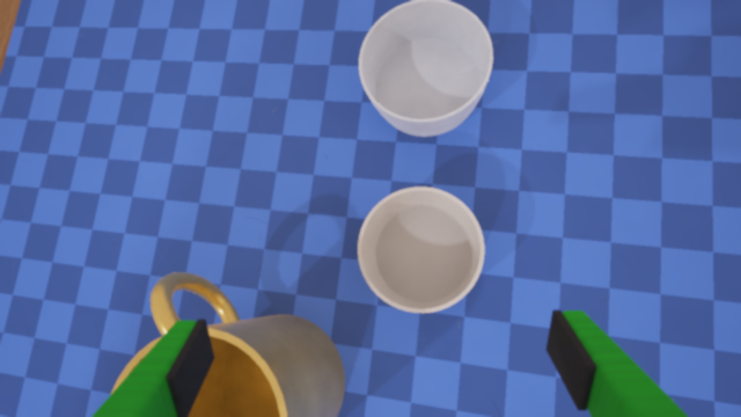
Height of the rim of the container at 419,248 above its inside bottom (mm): 34
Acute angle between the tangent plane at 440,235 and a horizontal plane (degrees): 0
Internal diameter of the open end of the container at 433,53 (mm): 76
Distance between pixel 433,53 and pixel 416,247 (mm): 131
